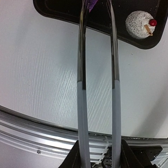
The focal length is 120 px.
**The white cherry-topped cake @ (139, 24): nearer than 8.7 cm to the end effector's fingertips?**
Nope

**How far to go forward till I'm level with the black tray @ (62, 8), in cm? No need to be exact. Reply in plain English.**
Projected onto the approach axis, the distance from the fingertips to the black tray @ (62, 8) comes to 15 cm.

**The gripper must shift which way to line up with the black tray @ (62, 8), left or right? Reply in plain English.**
In this image, the black tray @ (62, 8) sits on the gripper's left.

